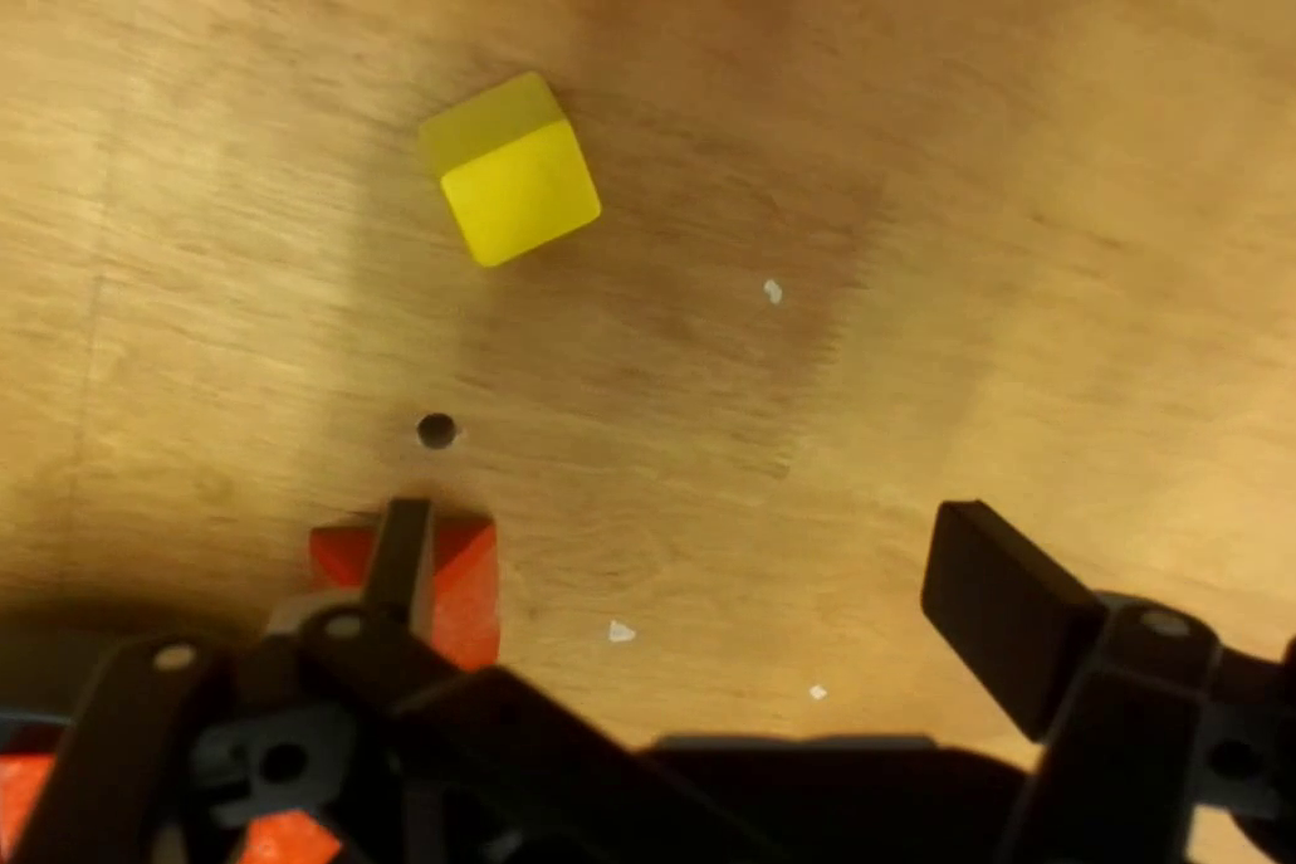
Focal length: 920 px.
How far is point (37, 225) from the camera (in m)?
0.196
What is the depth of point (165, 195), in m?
0.196
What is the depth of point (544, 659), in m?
0.250
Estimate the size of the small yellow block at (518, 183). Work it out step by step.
Physical size ≈ 3.4 cm
Edges: (476, 97), (546, 241)
Apparent size = sqrt((546 - 476)^2 + (241 - 97)^2) = 160 px
